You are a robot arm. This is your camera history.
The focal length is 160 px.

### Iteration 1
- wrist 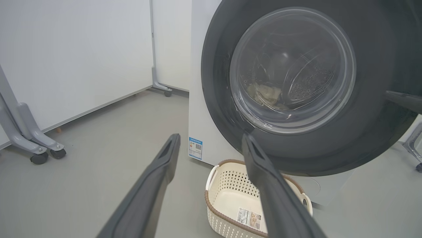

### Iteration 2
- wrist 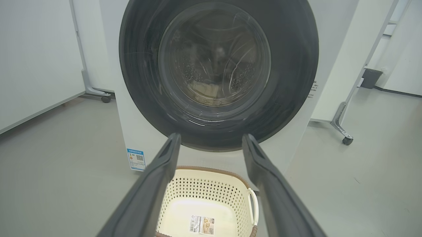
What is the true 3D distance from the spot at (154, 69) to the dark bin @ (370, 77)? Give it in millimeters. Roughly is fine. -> 3620 mm.
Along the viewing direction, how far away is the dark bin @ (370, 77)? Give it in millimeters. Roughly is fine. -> 2608 mm.
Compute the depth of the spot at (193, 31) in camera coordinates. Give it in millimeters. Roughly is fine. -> 417 mm.
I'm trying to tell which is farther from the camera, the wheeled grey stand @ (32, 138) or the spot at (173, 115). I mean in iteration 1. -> The spot at (173, 115).
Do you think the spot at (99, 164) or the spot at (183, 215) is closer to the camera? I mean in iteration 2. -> The spot at (183, 215).
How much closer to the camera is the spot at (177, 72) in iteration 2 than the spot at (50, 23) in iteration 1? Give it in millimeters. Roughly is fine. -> 241 mm.
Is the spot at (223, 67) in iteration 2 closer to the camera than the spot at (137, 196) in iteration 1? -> No.
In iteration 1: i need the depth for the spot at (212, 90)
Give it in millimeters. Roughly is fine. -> 524 mm.
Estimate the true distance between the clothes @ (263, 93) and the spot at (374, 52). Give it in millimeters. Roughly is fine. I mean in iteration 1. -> 283 mm.
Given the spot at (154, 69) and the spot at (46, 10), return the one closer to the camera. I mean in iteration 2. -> The spot at (154, 69).
